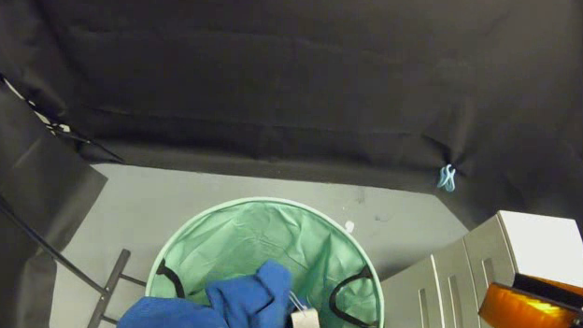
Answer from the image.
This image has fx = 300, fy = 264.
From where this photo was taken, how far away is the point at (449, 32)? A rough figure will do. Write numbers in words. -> twenty-five inches
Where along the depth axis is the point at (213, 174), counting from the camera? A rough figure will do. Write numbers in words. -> forty-one inches
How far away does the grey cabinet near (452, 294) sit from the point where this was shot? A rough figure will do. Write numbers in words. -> twenty-two inches
